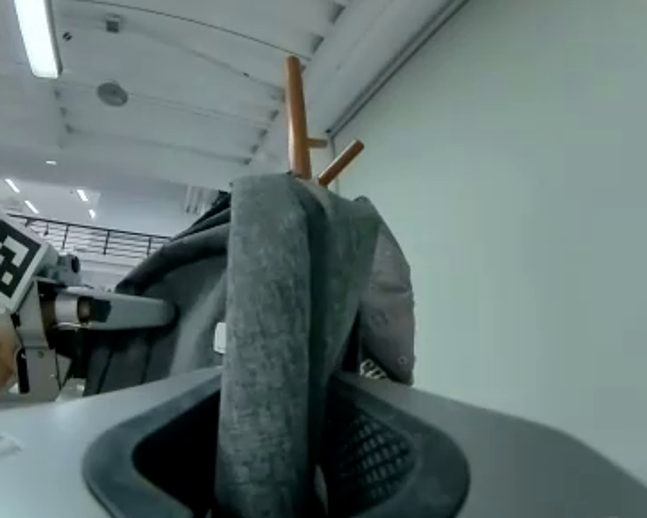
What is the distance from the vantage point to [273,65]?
1.529 meters

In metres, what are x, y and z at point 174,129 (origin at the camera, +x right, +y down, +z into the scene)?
(-1.253, -1.110, 1.943)

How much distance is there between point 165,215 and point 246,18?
6518 mm

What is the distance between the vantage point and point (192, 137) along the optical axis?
2.077 metres

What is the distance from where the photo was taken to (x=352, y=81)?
141.7 cm

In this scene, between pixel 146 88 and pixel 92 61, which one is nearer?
pixel 92 61

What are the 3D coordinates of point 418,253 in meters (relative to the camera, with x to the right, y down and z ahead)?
(0.393, -0.020, 1.113)

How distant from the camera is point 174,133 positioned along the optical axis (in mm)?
1987

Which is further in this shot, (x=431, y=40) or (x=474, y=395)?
(x=431, y=40)

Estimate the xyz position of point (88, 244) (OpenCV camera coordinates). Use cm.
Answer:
(-612.3, -29.3, 552.2)

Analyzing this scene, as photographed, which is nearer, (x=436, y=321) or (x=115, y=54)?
(x=436, y=321)

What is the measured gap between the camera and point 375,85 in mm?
1398

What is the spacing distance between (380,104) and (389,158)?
14.43 inches

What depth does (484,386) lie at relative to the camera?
79.5cm

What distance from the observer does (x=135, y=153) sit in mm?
1995

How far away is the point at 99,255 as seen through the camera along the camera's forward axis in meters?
5.514

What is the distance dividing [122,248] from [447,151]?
7.688m

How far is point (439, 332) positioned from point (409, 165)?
72.5 centimetres

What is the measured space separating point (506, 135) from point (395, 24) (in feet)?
2.704

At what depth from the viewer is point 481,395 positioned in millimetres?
796

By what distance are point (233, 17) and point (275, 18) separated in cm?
24.1

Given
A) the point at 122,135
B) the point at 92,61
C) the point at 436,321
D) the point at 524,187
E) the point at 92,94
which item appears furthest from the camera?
the point at 122,135

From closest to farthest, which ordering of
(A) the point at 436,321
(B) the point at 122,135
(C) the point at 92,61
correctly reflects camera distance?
(A) the point at 436,321, (C) the point at 92,61, (B) the point at 122,135
